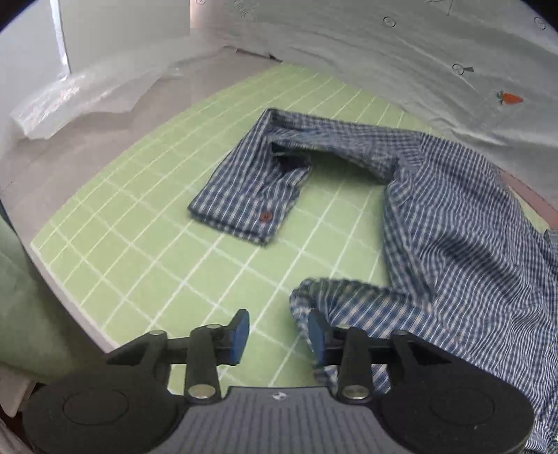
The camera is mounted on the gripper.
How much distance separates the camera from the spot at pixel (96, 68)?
Estimated at 35.7 centimeters.
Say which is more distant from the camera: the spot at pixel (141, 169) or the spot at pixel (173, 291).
The spot at pixel (141, 169).
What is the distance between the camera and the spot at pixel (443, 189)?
The depth is 35.6 centimeters.
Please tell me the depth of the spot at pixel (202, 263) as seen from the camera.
Around 24.6 centimeters.
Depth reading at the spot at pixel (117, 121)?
Its depth is about 36.9 centimeters.
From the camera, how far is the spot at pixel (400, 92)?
I'd estimate 49.9 centimeters.
